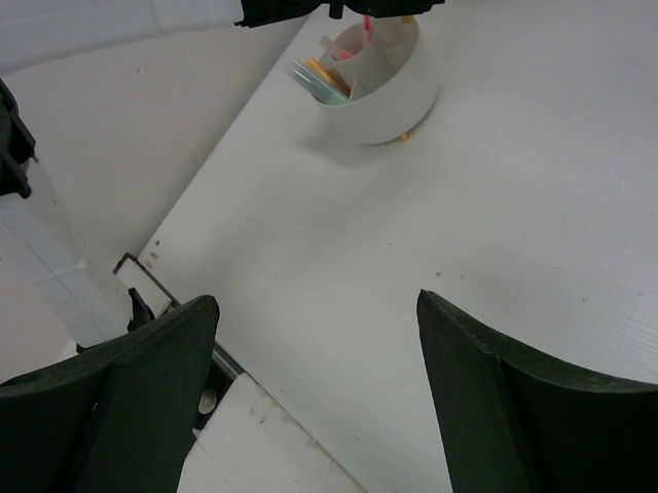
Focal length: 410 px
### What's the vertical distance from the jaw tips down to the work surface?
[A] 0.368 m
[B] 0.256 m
B

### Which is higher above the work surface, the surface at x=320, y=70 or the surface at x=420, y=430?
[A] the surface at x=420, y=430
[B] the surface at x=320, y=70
B

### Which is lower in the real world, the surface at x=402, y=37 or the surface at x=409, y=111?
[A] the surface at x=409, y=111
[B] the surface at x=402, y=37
A

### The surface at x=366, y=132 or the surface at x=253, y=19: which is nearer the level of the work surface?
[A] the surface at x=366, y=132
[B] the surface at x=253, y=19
A

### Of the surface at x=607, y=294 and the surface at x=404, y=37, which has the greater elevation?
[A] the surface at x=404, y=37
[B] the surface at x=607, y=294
A

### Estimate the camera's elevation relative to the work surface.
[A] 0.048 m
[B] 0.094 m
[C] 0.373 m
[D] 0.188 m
C

